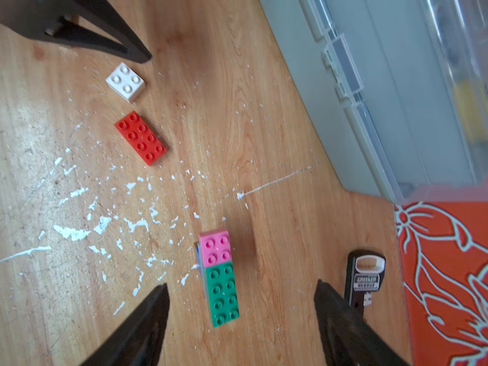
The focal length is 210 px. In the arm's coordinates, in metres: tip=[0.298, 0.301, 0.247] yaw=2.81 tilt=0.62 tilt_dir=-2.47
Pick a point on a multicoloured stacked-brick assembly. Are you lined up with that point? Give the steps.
Multicoloured stacked-brick assembly: at (213, 249)
Going straight down, the gripper lands at: (189, 222)
Offset right in the image: about 0.016 m
Offset up in the image: about -0.016 m
Image right, in the arm's axes = (cos(yaw), sin(yaw)) = (cos(2.81), sin(2.81)) = (-0.946, 0.326)
Image up, in the arm's axes = (-sin(yaw), cos(yaw)) = (-0.326, -0.946)
Move = offset right * image right + offset up * image up = 0.016 * (-0.946, 0.326) + (-0.016) * (-0.326, -0.946) = (-0.010, 0.020) m
New position = tip + move = (0.298, 0.301) + (-0.010, 0.020) = (0.288, 0.321) m
Length of the move = sqrt((-0.010)^2 + 0.020^2) = 0.022 m
Lined up (within 0.02 m)? 0.022 >= 0.02, so no
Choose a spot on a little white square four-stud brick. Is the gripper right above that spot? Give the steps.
Little white square four-stud brick: at (123, 80)
Going straight down, the gripper lands at: (189, 222)
Offset right in the image: about -0.089 m
Offset up in the image: about 0.178 m
Image right, in the arm's axes = (cos(yaw), sin(yaw)) = (cos(2.81), sin(2.81)) = (-0.946, 0.326)
Image up, in the arm's axes = (-sin(yaw), cos(yaw)) = (-0.326, -0.946)
Move = offset right * image right + offset up * image up = -0.089 * (-0.946, 0.326) + 0.178 * (-0.326, -0.946) = (0.026, -0.197) m
New position = tip + move = (0.298, 0.301) + (0.026, -0.197) = (0.324, 0.104) m
Length of the move = sqrt(0.026^2 + (-0.197)^2) = 0.199 m
Lined up (within 0.02 m)? 0.199 >= 0.02, so no
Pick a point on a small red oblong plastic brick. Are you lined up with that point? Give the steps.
Small red oblong plastic brick: at (135, 131)
Going straight down, the gripper lands at: (189, 222)
Offset right in the image: about -0.073 m
Offset up in the image: about 0.118 m
Image right, in the arm's axes = (cos(yaw), sin(yaw)) = (cos(2.81), sin(2.81)) = (-0.946, 0.326)
Image up, in the arm's axes = (-sin(yaw), cos(yaw)) = (-0.326, -0.946)
Move = offset right * image right + offset up * image up = -0.073 * (-0.946, 0.326) + 0.118 * (-0.326, -0.946) = (0.031, -0.135) m
New position = tip + move = (0.298, 0.301) + (0.031, -0.135) = (0.329, 0.166) m
Length of the move = sqrt(0.031^2 + (-0.135)^2) = 0.139 m
Lined up (within 0.02 m)? 0.139 >= 0.02, so no
